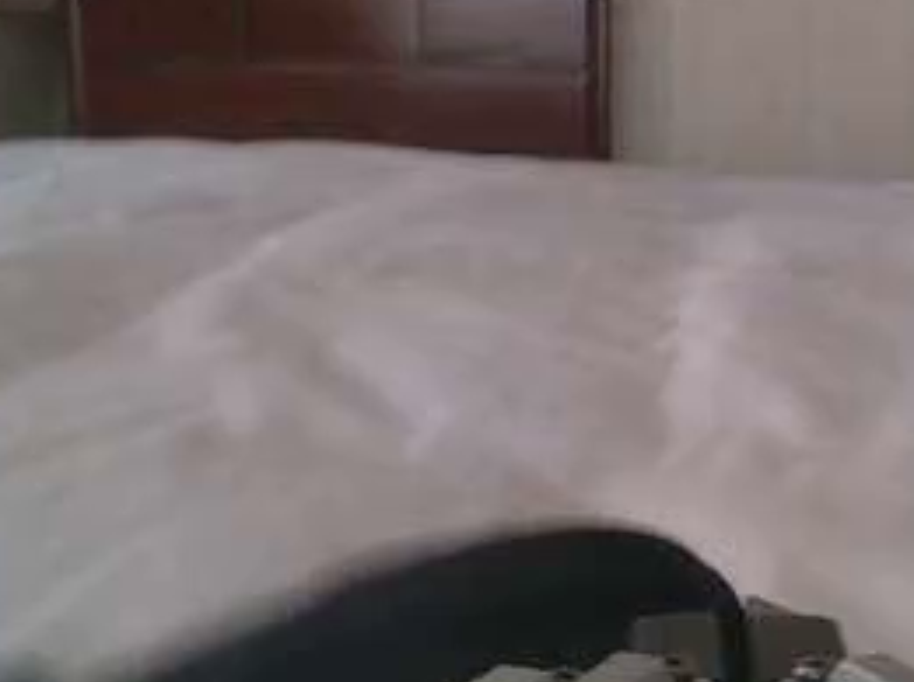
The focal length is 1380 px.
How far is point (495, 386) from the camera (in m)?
0.56
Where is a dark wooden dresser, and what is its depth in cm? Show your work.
Pixel: (264, 43)
Edge pixels: (75, 33), (607, 59)
Size in the image = sqrt((607 - 75)^2 + (59 - 33)^2) = 533 px
Physical size ≈ 111.8 cm
Depth = focal length * physical size / size in the image = 1380 * 111.8 / 533 = 289.5 cm
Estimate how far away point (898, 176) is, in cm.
335.2
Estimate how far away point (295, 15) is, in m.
2.84
